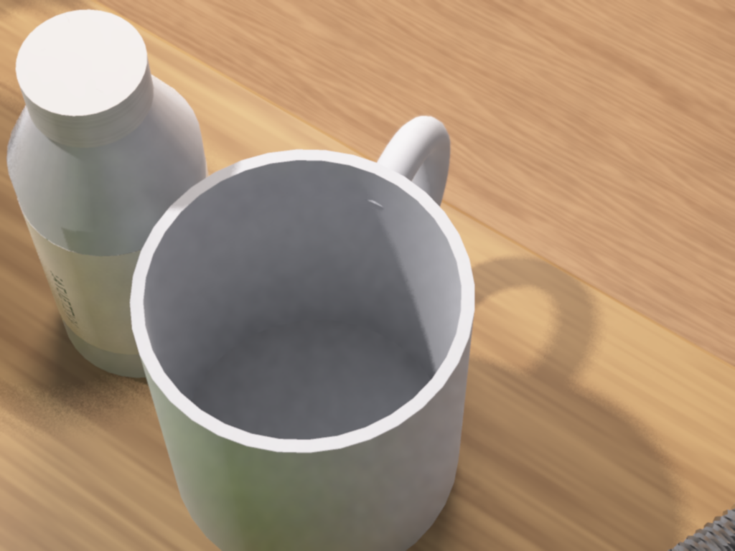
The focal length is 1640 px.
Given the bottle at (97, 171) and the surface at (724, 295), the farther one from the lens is the surface at (724, 295).
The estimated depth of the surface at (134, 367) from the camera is 46.0 centimeters.
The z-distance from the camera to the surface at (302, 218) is 42.1 centimeters.
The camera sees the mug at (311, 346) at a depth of 46.6 centimeters.
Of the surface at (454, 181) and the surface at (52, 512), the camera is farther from the surface at (454, 181).
